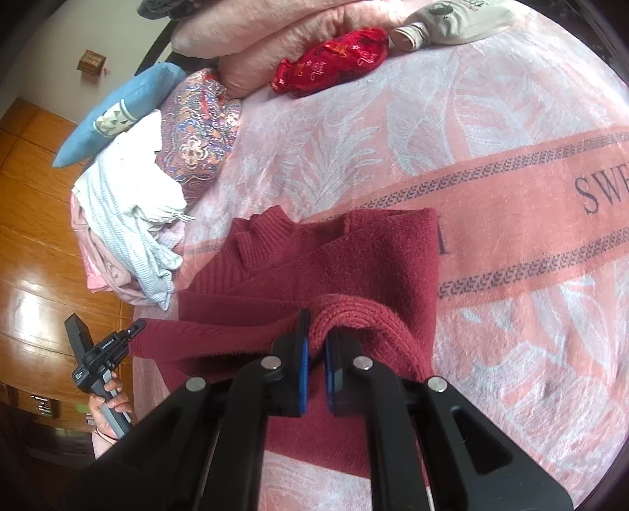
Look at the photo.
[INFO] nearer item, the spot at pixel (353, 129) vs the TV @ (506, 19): TV not found
[INFO] can see the maroon sweater: yes
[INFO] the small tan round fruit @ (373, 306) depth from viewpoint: not in frame
